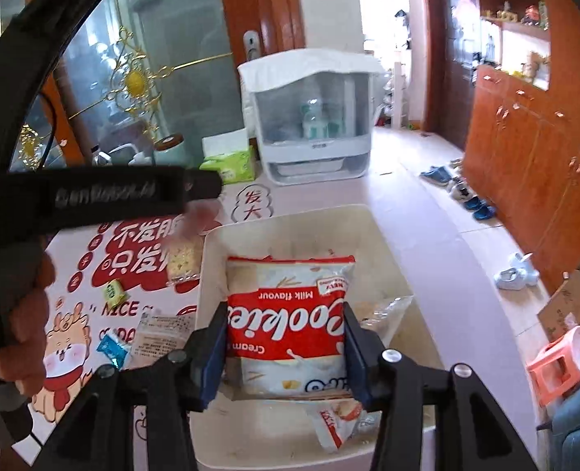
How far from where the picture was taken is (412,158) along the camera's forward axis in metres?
2.114

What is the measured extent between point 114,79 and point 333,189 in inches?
27.86

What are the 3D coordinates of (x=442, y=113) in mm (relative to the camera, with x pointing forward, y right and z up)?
(2392, 1867, 1501)

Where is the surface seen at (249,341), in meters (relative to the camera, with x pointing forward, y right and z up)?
(0.096, -0.017, -0.044)

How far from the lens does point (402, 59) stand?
2222 millimetres

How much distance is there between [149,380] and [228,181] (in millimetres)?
590

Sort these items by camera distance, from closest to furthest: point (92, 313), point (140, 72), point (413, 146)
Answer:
point (92, 313) < point (140, 72) < point (413, 146)

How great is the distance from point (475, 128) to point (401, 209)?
1.748 m

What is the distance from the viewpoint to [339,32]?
0.474m

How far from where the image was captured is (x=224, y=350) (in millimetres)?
93

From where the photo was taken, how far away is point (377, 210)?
1.604ft

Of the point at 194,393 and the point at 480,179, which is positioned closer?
the point at 194,393

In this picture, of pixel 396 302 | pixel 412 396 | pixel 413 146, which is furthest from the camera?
pixel 413 146

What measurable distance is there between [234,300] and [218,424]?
0.242 m

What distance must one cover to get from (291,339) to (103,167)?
0.091 metres

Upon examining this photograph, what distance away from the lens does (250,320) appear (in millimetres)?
99

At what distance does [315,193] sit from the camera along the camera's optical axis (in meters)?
0.552

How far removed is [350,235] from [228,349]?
0.325m

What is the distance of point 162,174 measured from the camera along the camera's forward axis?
0.246 ft

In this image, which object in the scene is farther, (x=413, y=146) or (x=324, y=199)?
(x=413, y=146)

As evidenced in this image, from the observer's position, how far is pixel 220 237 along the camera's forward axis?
366mm

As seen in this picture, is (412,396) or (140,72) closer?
(412,396)

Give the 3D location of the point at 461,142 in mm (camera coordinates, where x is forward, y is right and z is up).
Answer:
(2203, 1937, 1062)
